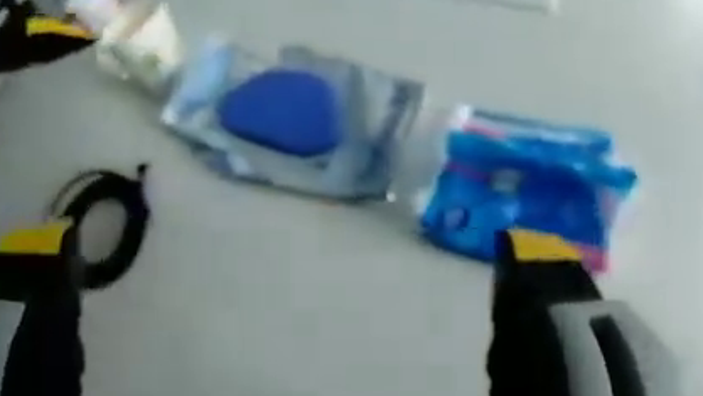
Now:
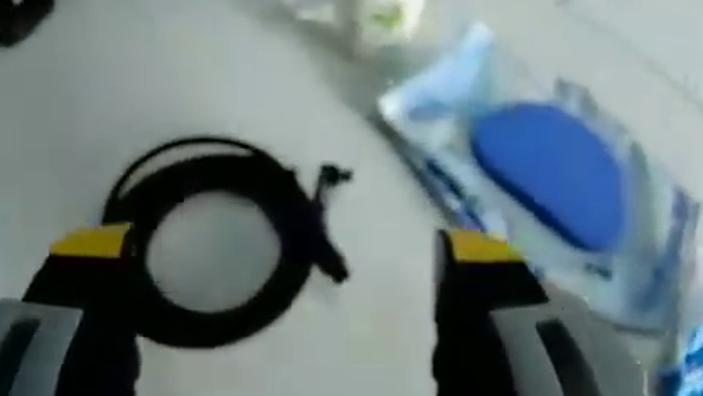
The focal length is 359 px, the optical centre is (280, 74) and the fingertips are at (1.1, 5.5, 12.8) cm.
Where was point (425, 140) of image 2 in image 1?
[190, 129]
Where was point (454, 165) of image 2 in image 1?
[209, 137]
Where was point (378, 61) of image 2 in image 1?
[164, 89]
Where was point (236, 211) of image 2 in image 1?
[106, 207]
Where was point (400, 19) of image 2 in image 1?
[159, 60]
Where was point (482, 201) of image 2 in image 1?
[230, 152]
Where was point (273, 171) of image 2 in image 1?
[118, 180]
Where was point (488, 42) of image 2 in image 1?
[222, 47]
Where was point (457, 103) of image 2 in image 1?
[208, 96]
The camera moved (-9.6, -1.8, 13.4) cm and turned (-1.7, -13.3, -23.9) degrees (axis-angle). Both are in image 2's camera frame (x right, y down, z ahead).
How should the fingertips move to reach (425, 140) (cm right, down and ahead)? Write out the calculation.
Same point in image 1: (190, 129)
Lens distortion: too large to triangulate
Depth ≈ 17.8 cm
Right of the camera ≈ 7.7 cm
Down from the camera ≈ 3.5 cm
From the fingertips = (right, down, depth) − fingertips = (7.7, 3.5, 17.8) − (1.1, 5.5, 12.8) = (6.6, -2.0, 5.0) cm
Would closing now pinch that exact spot? no
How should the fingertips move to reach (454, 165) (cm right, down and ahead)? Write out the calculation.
Same point in image 1: (209, 137)
Lens distortion: too large to triangulate
Depth ≈ 16.4 cm
Right of the camera ≈ 8.9 cm
Down from the camera ≈ 4.7 cm
From the fingertips = (right, down, depth) − fingertips = (8.9, 4.7, 16.4) − (1.1, 5.5, 12.8) = (7.8, -0.8, 3.6) cm
Would closing now pinch that exact spot? no
